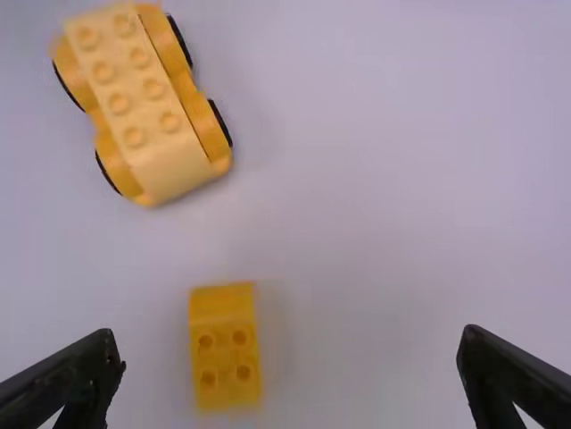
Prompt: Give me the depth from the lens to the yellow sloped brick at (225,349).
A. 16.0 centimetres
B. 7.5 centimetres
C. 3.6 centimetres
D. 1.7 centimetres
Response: A. 16.0 centimetres

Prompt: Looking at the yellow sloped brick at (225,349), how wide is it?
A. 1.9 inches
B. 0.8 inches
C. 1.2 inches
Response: C. 1.2 inches

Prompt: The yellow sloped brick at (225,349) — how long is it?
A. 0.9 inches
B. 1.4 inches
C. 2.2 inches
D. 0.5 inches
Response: C. 2.2 inches

